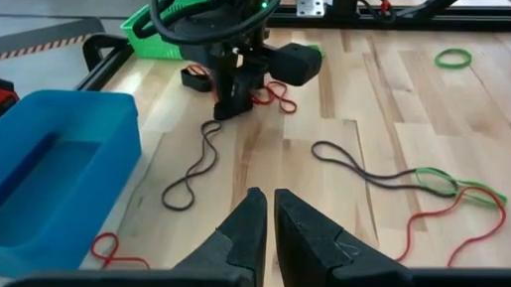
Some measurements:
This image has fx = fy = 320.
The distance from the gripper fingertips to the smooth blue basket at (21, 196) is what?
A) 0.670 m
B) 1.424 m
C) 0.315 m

C

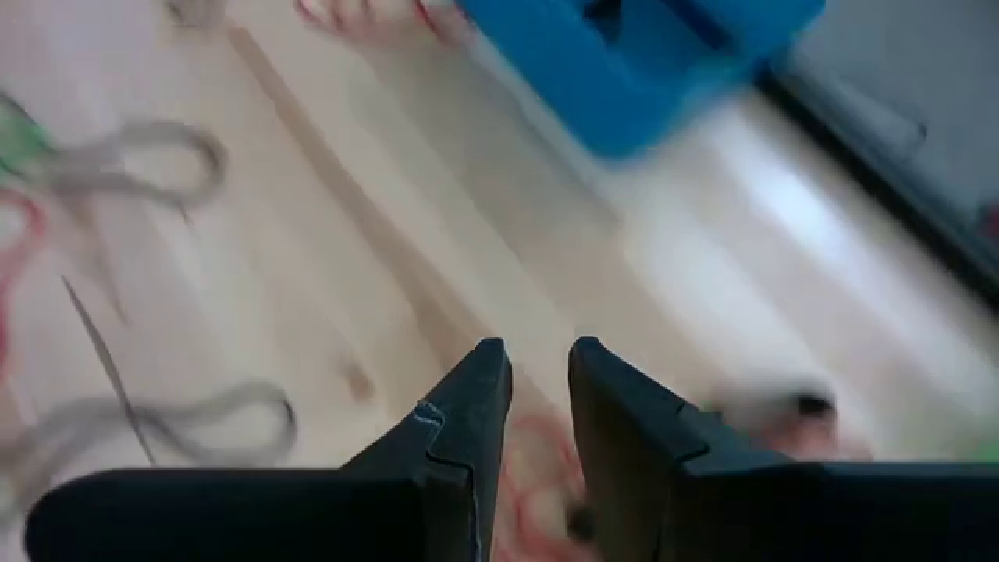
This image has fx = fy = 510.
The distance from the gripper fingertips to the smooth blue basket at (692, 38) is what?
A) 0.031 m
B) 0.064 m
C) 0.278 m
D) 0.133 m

C

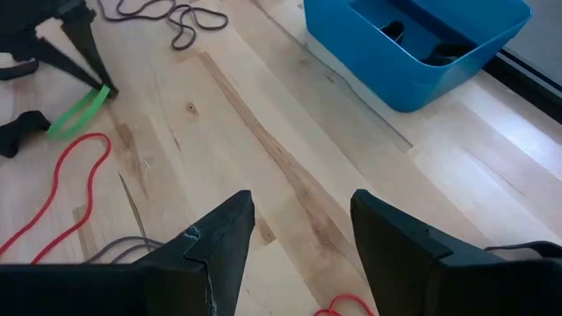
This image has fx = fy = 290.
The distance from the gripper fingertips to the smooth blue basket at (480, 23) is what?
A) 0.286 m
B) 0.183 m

A

